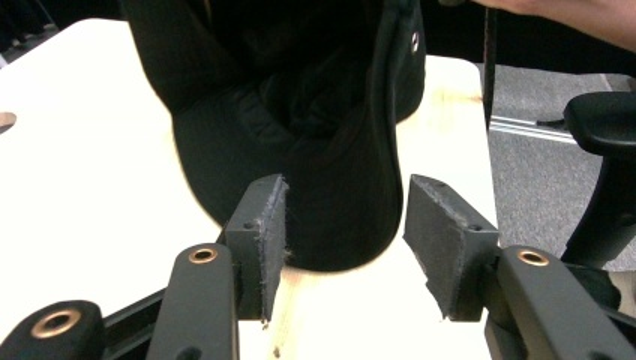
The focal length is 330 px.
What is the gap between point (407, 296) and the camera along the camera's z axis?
9.08 inches

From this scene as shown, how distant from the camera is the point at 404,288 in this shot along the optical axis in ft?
0.77

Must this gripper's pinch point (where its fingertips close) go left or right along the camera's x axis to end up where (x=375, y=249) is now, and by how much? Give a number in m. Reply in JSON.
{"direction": "right", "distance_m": 0.033}

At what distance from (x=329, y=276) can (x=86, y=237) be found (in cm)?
19.8

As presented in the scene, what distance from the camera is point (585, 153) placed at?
1.27 metres

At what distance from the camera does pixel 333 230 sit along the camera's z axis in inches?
9.90

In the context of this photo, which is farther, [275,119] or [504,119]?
[504,119]

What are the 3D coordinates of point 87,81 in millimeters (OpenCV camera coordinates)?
(-287, -123, 402)

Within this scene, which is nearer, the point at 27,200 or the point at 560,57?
the point at 27,200

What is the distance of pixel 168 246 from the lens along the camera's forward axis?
0.838 ft

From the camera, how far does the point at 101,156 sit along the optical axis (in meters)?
0.32

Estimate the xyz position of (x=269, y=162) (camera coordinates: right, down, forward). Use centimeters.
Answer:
(-4.4, -1.6, 29.5)

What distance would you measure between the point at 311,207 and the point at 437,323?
0.12 m

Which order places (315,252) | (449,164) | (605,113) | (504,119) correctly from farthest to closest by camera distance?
(504,119) > (605,113) > (449,164) > (315,252)

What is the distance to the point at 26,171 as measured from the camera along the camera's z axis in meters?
0.31

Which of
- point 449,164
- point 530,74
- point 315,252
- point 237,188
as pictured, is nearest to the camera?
point 315,252

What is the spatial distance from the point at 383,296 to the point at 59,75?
18.53 inches

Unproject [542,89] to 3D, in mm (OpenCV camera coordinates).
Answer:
(1061, -431, 1530)

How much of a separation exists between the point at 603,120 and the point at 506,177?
94.1cm

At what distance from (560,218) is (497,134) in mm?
411

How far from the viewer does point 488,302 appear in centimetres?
7.6

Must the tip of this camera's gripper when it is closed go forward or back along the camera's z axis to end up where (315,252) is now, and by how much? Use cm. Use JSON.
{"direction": "forward", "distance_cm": 13.2}

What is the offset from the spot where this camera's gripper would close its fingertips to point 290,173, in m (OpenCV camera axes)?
(-0.034, -0.014, 0.173)

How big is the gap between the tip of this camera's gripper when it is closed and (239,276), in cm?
4.9

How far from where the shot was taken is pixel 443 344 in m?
0.21

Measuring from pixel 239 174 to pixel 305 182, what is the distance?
6.0cm

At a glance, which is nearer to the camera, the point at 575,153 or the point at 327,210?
the point at 327,210
